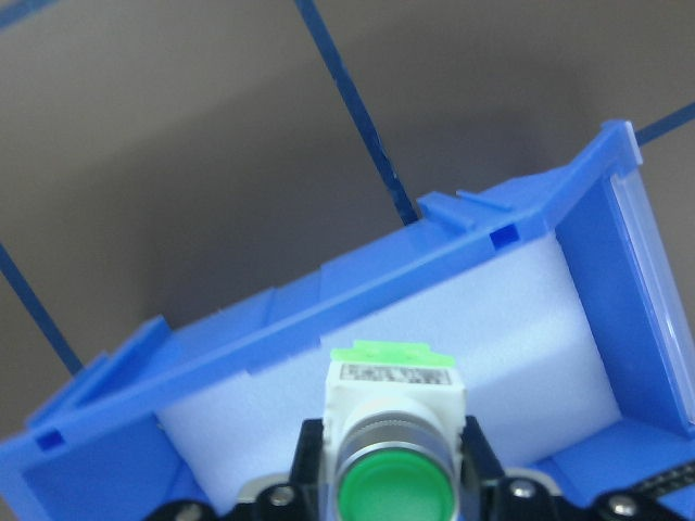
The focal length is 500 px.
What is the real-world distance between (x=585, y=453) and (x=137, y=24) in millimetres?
380

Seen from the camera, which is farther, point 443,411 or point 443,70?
point 443,70

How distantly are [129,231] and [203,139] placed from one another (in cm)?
7.5

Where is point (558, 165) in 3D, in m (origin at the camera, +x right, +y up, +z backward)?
(0.133, 0.061, -0.323)

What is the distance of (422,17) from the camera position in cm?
30.3

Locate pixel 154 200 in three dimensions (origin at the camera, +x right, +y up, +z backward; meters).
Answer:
(-0.124, 0.037, -0.315)

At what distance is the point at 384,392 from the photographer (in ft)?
0.470

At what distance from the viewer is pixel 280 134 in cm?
31.2

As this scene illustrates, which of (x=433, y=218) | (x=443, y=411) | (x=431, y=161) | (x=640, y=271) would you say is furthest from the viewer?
(x=431, y=161)

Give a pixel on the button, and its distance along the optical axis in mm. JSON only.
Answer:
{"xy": [393, 433], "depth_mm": 130}

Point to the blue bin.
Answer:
(272, 315)

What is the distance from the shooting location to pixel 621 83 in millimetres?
317

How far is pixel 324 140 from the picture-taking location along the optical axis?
314 mm

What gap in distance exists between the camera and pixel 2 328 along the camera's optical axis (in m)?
0.323

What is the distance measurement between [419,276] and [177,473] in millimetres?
220

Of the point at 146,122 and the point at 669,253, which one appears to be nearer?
the point at 146,122

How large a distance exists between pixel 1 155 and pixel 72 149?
4.3 cm

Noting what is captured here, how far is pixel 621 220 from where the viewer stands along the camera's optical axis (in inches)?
9.93

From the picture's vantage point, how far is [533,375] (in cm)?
32.0
